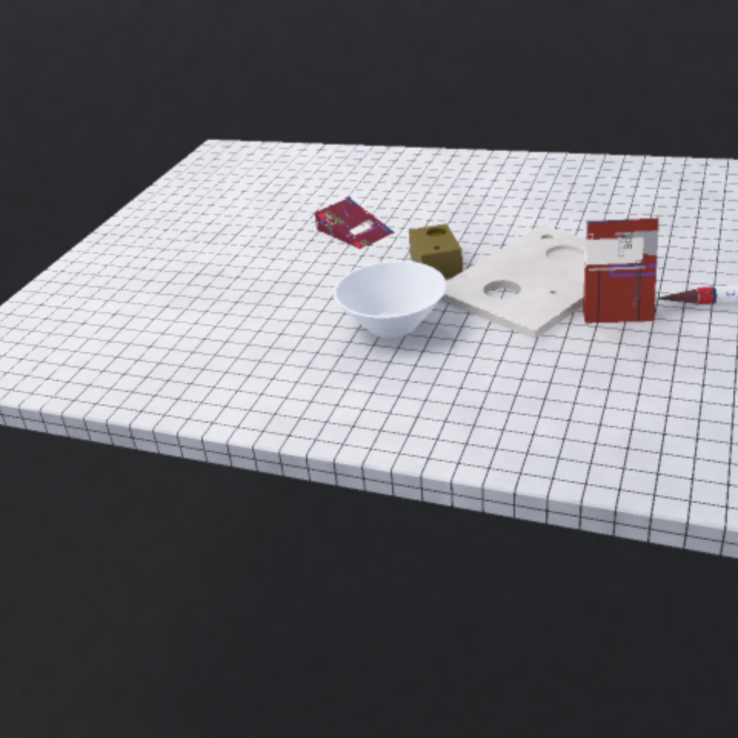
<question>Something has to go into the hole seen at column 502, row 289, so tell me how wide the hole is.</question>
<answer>About 3.9 centimeters.</answer>
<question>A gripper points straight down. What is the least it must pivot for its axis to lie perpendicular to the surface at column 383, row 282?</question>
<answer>About 54°.</answer>
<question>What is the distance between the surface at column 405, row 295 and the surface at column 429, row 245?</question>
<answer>About 8.3 centimeters.</answer>
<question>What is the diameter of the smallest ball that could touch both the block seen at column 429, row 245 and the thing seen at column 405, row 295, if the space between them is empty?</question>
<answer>About 3.6 centimeters.</answer>
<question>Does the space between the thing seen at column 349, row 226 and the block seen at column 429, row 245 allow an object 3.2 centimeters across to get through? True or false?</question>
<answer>True.</answer>
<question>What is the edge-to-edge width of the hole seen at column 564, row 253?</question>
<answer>About 4.2 centimeters.</answer>
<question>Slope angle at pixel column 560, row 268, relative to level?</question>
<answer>About 6°.</answer>
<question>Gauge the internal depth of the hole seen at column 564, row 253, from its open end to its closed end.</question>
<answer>About 0.5 centimeters.</answer>
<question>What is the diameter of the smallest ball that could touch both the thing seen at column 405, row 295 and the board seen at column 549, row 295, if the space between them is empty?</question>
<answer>About 2.8 centimeters.</answer>
